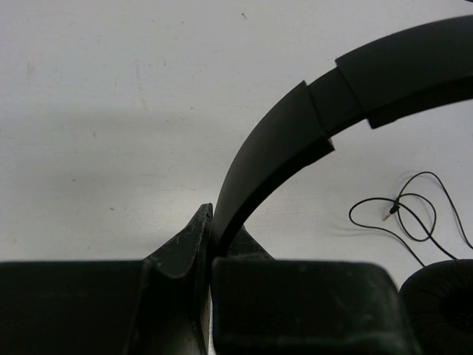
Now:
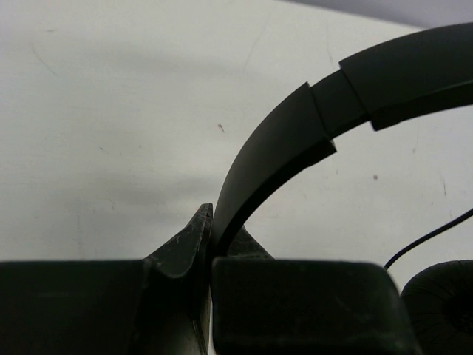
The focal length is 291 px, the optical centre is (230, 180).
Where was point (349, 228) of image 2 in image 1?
hidden
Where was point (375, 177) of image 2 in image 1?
hidden
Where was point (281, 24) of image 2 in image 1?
out of view
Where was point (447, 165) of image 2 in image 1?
hidden
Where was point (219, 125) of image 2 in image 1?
[242, 13]
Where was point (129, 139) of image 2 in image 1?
[174, 16]
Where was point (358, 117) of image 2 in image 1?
on the gripper
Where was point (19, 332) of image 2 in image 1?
on the gripper
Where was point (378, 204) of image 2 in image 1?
hidden
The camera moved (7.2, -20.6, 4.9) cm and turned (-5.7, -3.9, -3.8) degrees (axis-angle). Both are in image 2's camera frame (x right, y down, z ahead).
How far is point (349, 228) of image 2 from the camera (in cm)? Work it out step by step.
Match in image 1: hidden, so can't triangulate
Estimated depth ≈ 34.9 cm
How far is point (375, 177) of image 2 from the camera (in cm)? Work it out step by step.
Match in image 1: hidden, so can't triangulate
Estimated depth ≈ 36.4 cm
